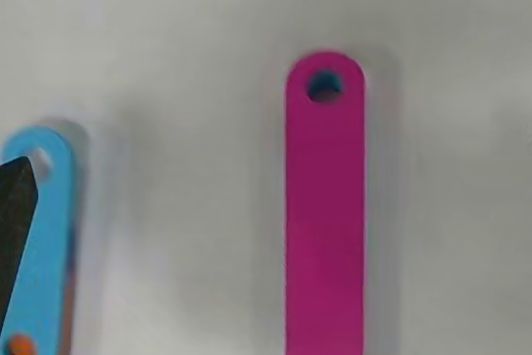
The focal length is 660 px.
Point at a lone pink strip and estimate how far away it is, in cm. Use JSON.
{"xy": [324, 299], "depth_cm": 16.4}
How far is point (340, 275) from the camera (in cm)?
16.4
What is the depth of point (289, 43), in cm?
17.6
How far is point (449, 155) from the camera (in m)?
0.171
